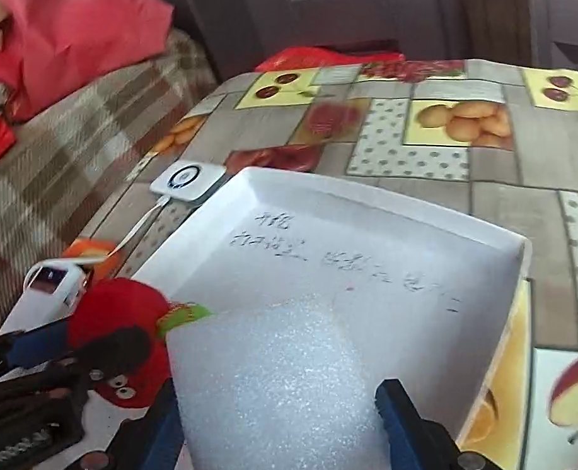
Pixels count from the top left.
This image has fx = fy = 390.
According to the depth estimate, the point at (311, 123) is 0.466 metres from the camera.
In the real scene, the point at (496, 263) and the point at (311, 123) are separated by 0.301 metres, point to point.
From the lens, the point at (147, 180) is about 0.487 metres away.
